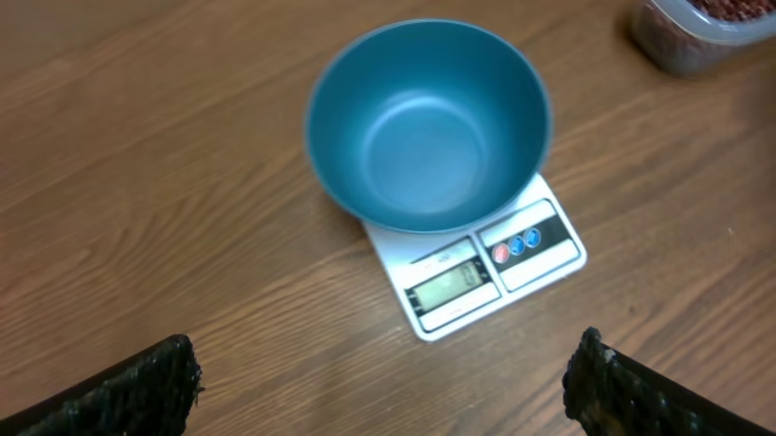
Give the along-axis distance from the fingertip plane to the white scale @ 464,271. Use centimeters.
19.6 cm.
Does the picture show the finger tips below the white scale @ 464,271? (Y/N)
Y.
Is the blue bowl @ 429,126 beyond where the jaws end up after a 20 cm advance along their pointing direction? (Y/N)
Y.
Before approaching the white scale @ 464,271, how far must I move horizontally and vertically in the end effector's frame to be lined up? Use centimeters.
Right: 6.2 cm, down: 10.6 cm.
